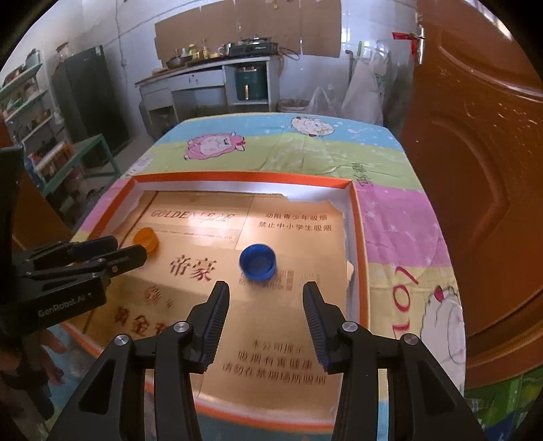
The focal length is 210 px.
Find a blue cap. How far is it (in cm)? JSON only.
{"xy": [257, 262], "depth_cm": 17.6}
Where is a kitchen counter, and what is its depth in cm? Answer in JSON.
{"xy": [203, 73], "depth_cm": 114.7}
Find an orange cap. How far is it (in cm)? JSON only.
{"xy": [146, 239], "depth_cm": 19.8}
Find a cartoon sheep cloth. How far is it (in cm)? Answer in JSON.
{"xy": [305, 149], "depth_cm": 32.2}
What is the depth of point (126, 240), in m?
0.216
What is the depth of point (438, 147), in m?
0.459
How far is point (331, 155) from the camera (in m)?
0.308
